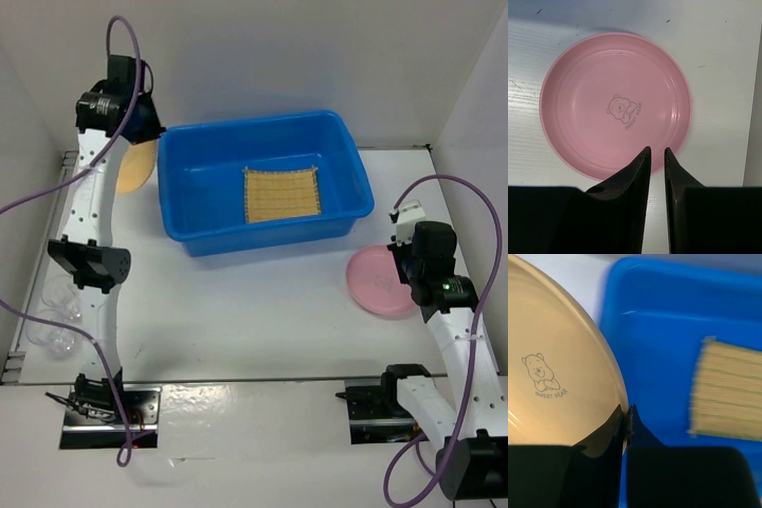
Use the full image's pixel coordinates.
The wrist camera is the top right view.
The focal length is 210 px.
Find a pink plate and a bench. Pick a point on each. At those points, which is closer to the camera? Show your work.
Pink plate: pixel (616, 105), depth ≈ 29.5 cm
Bench: pixel (714, 51), depth ≈ 34.7 cm
Depths: 29.5 < 34.7
Closer to the camera: pink plate
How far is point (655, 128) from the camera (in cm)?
31.5
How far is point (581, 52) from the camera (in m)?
0.270
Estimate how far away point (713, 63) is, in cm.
34.7
